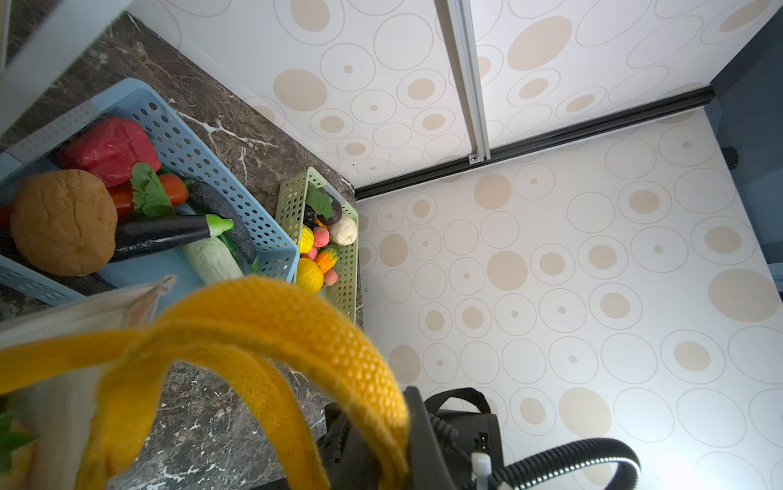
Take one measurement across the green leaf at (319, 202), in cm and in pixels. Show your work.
Actual size ≈ 6.7 cm
Edge pixels: (306, 192), (333, 212)
Size in the image = √((333 − 306)² + (212 − 192)²) = 34 px
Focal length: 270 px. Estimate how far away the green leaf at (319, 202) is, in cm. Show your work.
Depth = focal length × actual size / size in the image = 270 × 6.7 / 34 = 53.2 cm
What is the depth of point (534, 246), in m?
0.76
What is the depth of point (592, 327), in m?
0.68
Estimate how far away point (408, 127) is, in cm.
70.1
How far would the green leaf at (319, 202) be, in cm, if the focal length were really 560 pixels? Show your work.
Depth = focal length × actual size / size in the image = 560 × 6.7 / 34 = 110.4 cm
